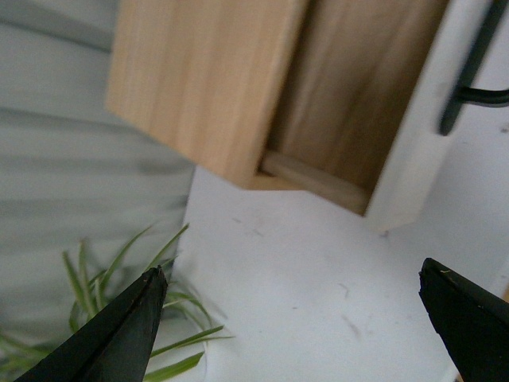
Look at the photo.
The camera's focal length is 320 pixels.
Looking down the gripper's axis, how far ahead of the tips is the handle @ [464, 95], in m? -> 0.093
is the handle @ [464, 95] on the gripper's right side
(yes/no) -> Yes.
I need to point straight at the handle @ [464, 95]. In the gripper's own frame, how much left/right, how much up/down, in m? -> right: 0.102, then up: 0.032
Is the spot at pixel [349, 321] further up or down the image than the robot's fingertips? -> Down.
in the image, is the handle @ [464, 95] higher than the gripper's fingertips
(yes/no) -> Yes.
